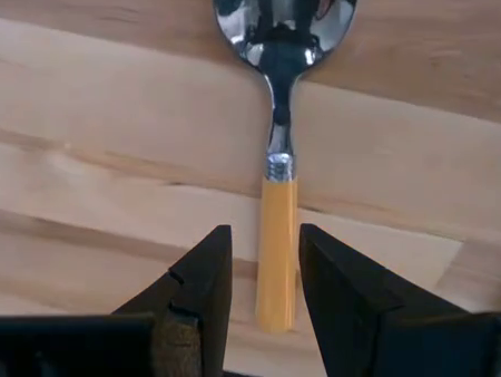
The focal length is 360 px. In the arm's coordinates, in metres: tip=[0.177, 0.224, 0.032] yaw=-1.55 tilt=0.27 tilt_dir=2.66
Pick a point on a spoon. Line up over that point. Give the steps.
Spoon: at (278, 143)
Where the gripper would land: (271, 167)
Gap right in the picture ≈ 0.002 m
Gap up in the picture ≈ 0.010 m
Picture right, in the arm's axes = (cos(yaw), sin(yaw)) = (cos(-1.55), sin(-1.55)) = (0.021, -1.000)
Picture up, in the arm's axes = (-sin(yaw), cos(yaw)) = (1.000, 0.021)
Move = gap right × picture right + gap up × picture up = 0.002 × (0.021, -1.000) + 0.010 × (1.000, 0.021) = (0.010, -0.002) m
Target = tip + move = (0.177, 0.224) + (0.010, -0.002) = (0.187, 0.222) m
Distance to move = √(0.010² + (-0.002)²) = 0.010 m
Already lined up (within 0.02 m)? 0.010 < 0.02, so yes
